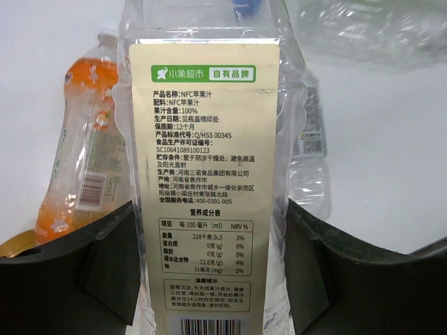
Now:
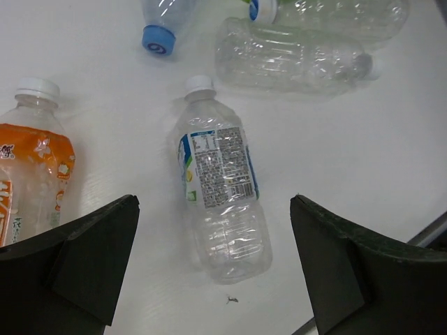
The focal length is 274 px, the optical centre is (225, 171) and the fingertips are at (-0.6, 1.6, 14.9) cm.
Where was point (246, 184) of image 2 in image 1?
[317, 141]
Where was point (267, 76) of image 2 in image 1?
[345, 44]
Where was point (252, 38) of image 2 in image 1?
[340, 3]
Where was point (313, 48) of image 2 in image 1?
[402, 15]
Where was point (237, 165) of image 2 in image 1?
[311, 122]
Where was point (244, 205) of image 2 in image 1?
[311, 159]
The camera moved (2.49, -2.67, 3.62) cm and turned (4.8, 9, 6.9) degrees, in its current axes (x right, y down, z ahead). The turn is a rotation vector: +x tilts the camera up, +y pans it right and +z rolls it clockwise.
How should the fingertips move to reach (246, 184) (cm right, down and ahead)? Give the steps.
Match in image 1: (317, 141)
Lens distortion: small
With the camera's turn undone = (317, 141) rotated by (-4.8, -9, -6.9) degrees = (268, 157)
Disparity in y = 157 - 184 = -27 px
Pixels from centre = 157 - 171 = -14 px
Depth = (focal length * move down - pixels from centre * move ahead) / disparity = (274 * (-2.67) - (-14) * 3.62) / (-27) = (-731.58 - (-50.68)) / (-27) = -680.9 / (-27) = 25.2 cm
Right of the camera = (x - centre x) * depth / focal length = (246 - 225) * 25.2 / 274 = 1.9 cm
Down from the camera = (y - centre y) * depth / focal length = (184 - 171) * 25.2 / 274 = 1.2 cm
From the fingertips = (right, down, depth) - fingertips = (1.9, 1.2, 25.2) - (-0.6, 1.6, 14.9) = (2.5, -0.4, 10.3) cm
Between the fingers? no
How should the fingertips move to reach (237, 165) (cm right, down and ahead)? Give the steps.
Match in image 1: (311, 122)
Lens distortion: small
With the camera's turn undone = (311, 122) rotated by (-4.8, -9, -6.9) degrees = (260, 140)
Disparity in y = 140 - 165 = -25 px
Pixels from centre = 140 - 171 = -31 px
Depth = (focal length * move down - pixels from centre * move ahead) / disparity = (274 * (-2.67) - (-31) * 3.62) / (-25) = (-731.58 - (-112.22)) / (-25) = -619.36 / (-25) = 24.8 cm
Right of the camera = (x - centre x) * depth / focal length = (237 - 225) * 24.8 / 274 = 1.1 cm
Down from the camera = (y - centre y) * depth / focal length = (165 - 171) * 24.8 / 274 = -0.5 cm
From the fingertips = (right, down, depth) - fingertips = (1.1, -0.5, 24.8) - (-0.6, 1.6, 14.9) = (1.7, -2.1, 9.9) cm
Between the fingers? no
